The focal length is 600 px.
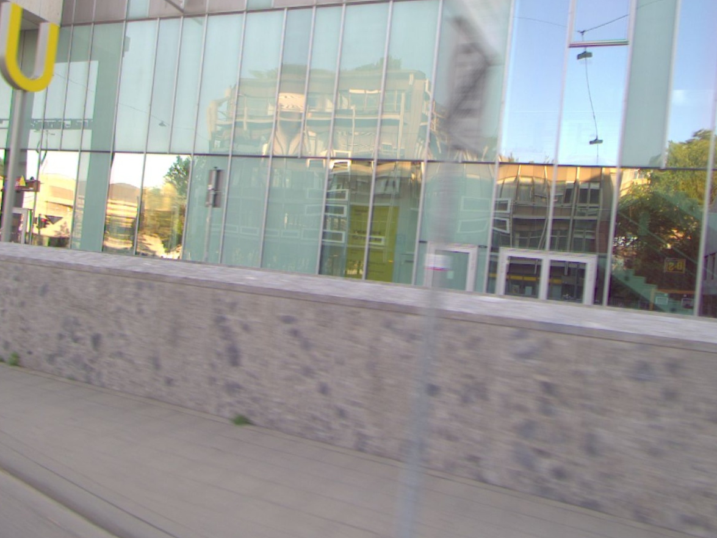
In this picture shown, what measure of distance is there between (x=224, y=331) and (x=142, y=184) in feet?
55.1

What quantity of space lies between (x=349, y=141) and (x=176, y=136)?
20.7 feet

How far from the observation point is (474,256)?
1645 cm

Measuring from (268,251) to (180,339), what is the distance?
43.7 ft

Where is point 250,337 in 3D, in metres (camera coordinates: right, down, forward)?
(-0.96, 0.58, 5.29)

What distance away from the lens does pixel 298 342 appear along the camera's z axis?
5138mm

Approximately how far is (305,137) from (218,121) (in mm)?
3245

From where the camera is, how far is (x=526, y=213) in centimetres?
5461

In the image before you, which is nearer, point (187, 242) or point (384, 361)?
point (384, 361)

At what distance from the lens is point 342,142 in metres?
18.0

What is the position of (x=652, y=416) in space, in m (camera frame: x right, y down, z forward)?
(1.98, 0.96, 4.11)

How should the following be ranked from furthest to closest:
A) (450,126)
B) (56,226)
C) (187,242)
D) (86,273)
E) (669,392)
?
(56,226) → (187,242) → (86,273) → (669,392) → (450,126)

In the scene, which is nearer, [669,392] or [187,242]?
[669,392]

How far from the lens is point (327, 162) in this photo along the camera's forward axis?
18.1 meters

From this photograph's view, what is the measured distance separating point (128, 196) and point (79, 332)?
16770mm

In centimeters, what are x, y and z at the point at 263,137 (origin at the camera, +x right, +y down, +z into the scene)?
(-302, -400, 1897)

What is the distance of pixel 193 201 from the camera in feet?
64.9

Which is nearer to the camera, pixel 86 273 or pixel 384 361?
pixel 384 361

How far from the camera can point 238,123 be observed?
63.4 feet

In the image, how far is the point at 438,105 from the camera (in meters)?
2.81

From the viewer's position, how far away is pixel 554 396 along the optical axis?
4351mm

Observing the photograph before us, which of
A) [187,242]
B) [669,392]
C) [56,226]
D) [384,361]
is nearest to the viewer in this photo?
[669,392]

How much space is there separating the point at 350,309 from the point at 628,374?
6.91 ft
